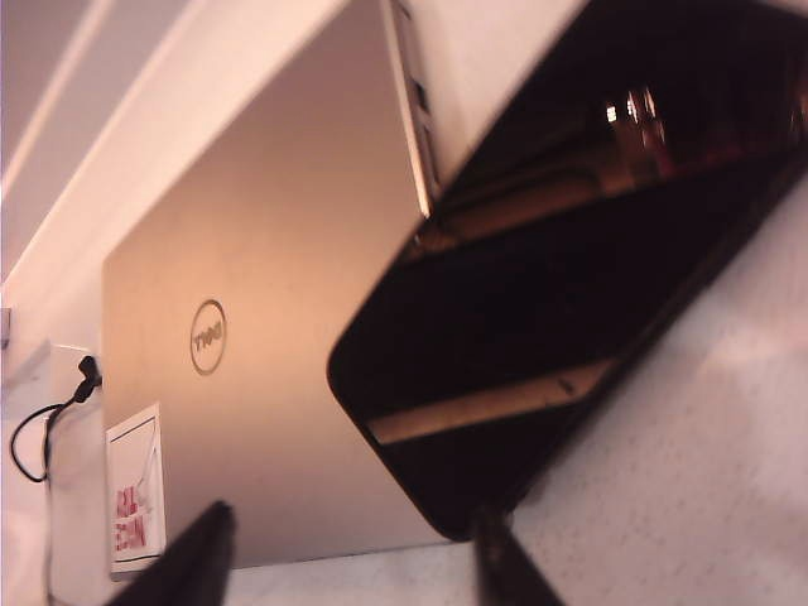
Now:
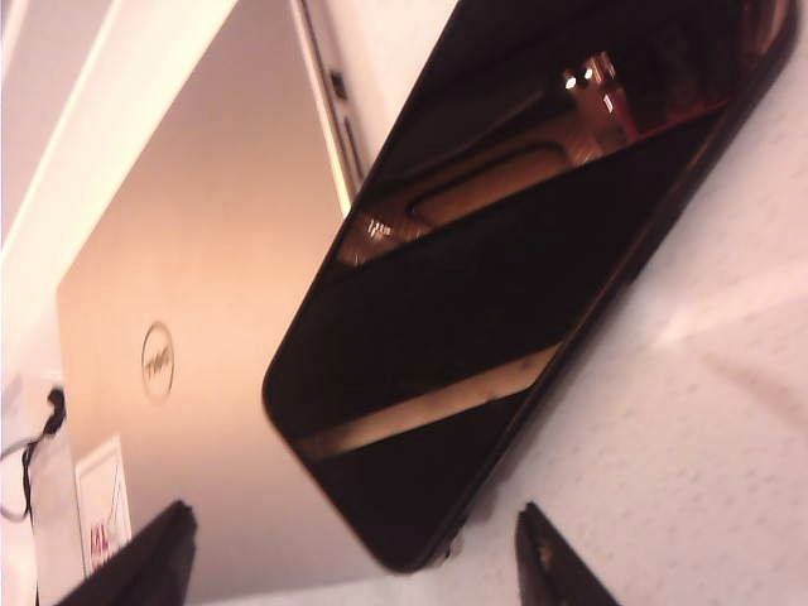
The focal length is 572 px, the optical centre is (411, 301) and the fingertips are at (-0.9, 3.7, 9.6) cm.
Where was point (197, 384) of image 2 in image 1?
[249, 360]
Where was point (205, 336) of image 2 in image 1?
[261, 315]
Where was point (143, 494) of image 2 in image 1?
[180, 462]
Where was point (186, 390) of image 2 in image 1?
[236, 366]
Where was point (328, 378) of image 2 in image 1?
[396, 359]
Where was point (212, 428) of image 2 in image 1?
[262, 402]
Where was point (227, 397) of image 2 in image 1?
[280, 374]
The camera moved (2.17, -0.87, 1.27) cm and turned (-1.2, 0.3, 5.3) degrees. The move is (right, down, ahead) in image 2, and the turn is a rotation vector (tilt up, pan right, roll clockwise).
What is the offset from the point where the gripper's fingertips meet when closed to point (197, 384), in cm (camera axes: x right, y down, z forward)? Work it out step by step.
Match in image 1: (249, 360)
Lens distortion: small
Without the rotation = (249, 360) rotated by (1.2, -0.3, -5.3) degrees = (252, 363)
Disparity in x = 252 − 197 = 55 px
Pixels from centre = 252 − 411 = -159 px
Depth = (focal length × move right − pixels from centre × move ahead) ÷ disparity = (572 × 2.17 − (-159) × 1.27) ÷ 55 = (1241.24 − (-201.93)) ÷ 55 = 1443.17 ÷ 55 = 26.2 cm
Right of the camera = (x − centre x) × depth ÷ focal length = (197 − 411) × 26.2 ÷ 572 = -9.8 cm
Down from the camera = (y − centre y) × depth ÷ focal length = (384 − 301) × 26.2 ÷ 572 = 3.8 cm
Offset = (right, down, depth) − fingertips = (-9.8, 3.8, 26.2) − (-0.9, 3.7, 9.6) = (-8.9, 0.1, 16.6) cm
Is that point where the fingertips would close? no
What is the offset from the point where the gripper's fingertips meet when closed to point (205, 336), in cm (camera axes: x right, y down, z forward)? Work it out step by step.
Match in image 1: (261, 315)
Lens distortion: small
Without the rotation = (261, 315) rotated by (1.2, -0.3, -5.3) degrees = (259, 317)
Disparity in x = 259 − 205 = 54 px
Pixels from centre = 259 − 411 = -152 px
Depth = (focal length × move right − pixels from centre × move ahead) ÷ disparity = (572 × 2.17 − (-152) × 1.27) ÷ 54 = (1241.24 − (-193.04)) ÷ 54 = 1434.28 ÷ 54 = 26.6 cm
Right of the camera = (x − centre x) × depth ÷ focal length = (205 − 411) × 26.6 ÷ 572 = -9.6 cm
Down from the camera = (y − centre y) × depth ÷ focal length = (336 − 301) × 26.6 ÷ 572 = 1.6 cm
Offset = (right, down, depth) − fingertips = (-9.6, 1.6, 26.6) − (-0.9, 3.7, 9.6) = (-8.7, -2.1, 17.0) cm
Is that point where the fingertips would close? no
